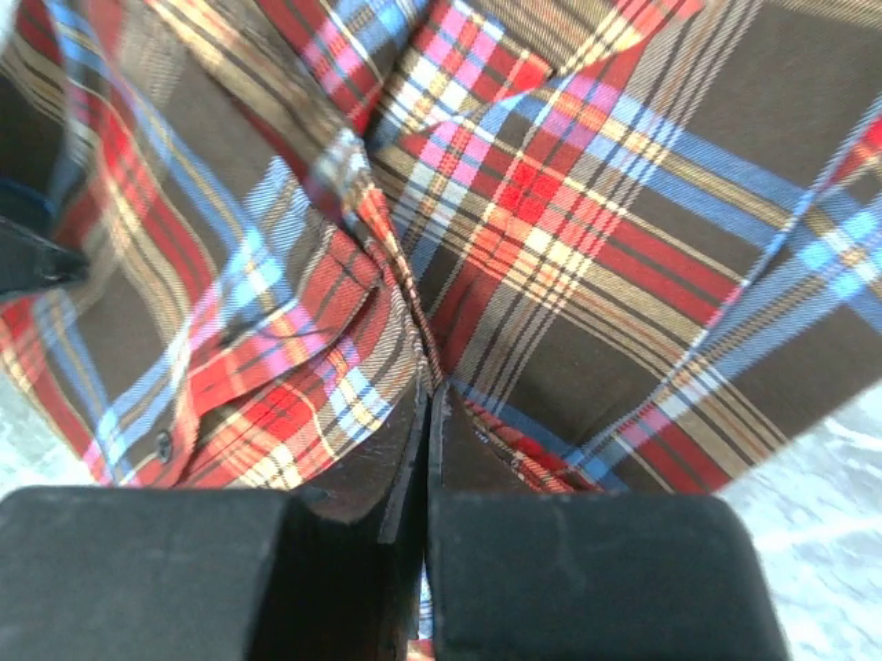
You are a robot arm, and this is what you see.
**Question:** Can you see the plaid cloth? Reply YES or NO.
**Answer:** YES

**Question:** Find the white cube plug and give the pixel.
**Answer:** white cube plug not found

